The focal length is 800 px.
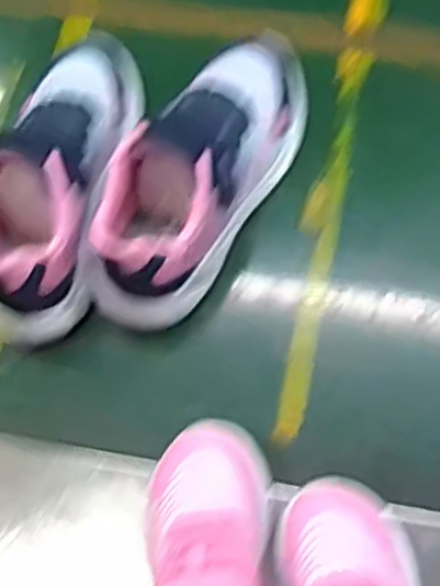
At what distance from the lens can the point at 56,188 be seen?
564 millimetres

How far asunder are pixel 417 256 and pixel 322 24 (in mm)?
230

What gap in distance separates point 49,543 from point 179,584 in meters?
0.142

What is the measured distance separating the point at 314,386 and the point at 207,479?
12.7 cm

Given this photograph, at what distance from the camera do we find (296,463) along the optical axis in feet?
1.844

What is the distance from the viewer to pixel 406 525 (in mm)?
517

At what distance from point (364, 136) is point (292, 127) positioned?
133 mm

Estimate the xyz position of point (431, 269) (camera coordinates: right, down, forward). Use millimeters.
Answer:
(204, -23, 757)

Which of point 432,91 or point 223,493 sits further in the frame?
point 432,91

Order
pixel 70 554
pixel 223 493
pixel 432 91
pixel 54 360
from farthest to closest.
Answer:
pixel 432 91, pixel 54 360, pixel 70 554, pixel 223 493

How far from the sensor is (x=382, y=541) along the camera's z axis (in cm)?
48.9

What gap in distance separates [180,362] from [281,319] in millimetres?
83

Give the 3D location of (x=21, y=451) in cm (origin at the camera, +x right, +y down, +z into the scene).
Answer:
(-14.1, 11.3, 58.0)

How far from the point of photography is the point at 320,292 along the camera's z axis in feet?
1.994

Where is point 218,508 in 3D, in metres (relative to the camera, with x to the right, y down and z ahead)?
(-0.001, 0.134, 0.494)

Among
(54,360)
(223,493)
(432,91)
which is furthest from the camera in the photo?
(432,91)

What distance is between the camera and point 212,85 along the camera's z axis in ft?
2.018

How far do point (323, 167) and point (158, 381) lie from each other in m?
0.216

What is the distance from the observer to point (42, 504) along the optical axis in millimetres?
565

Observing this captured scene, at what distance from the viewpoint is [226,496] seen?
1.640 feet

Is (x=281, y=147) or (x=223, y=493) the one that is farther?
(x=281, y=147)

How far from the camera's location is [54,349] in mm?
616

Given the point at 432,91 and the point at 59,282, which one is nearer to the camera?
the point at 59,282
